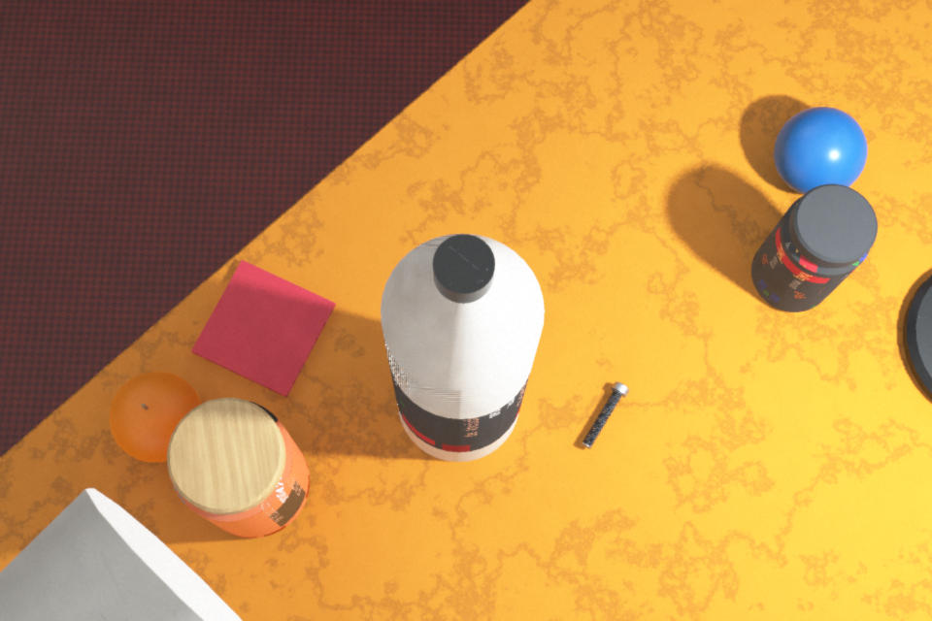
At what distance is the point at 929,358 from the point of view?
0.87 meters

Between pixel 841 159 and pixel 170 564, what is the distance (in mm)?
634

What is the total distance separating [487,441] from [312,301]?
17.8cm

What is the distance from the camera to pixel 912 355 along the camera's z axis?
0.88 metres

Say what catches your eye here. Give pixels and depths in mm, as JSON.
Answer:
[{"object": "jar", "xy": [238, 468], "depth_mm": 733}]

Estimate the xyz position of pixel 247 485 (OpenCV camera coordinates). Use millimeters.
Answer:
(-132, 105, 730)

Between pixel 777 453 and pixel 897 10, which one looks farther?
pixel 897 10

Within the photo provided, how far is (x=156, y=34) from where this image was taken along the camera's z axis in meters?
1.99

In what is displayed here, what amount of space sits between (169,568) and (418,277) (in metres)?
0.27

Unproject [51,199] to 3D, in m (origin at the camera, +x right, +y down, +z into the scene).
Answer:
(-0.650, -0.175, 1.904)

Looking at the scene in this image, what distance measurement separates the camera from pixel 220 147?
1.93 metres

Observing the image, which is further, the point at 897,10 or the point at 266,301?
the point at 897,10

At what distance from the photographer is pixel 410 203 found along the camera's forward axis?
91.8cm

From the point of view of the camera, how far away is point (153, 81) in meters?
1.96

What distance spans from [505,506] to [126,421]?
26.6 cm

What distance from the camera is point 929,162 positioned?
93.3 cm

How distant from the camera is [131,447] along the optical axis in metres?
0.82

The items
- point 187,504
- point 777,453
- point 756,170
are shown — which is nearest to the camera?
point 187,504
